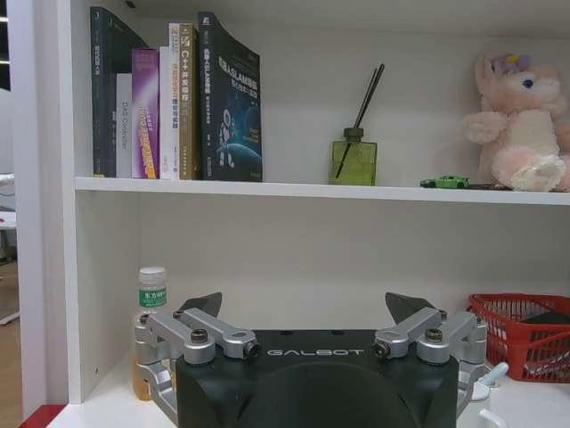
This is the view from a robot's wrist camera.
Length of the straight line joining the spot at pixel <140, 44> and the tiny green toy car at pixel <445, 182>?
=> about 58.5 centimetres
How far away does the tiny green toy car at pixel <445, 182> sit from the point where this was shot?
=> about 59.6 centimetres
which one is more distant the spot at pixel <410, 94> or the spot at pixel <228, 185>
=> the spot at pixel <410, 94>
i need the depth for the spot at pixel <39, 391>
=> about 77.5 centimetres
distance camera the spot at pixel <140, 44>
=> about 61.3 centimetres
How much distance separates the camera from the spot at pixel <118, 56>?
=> about 56.3 centimetres
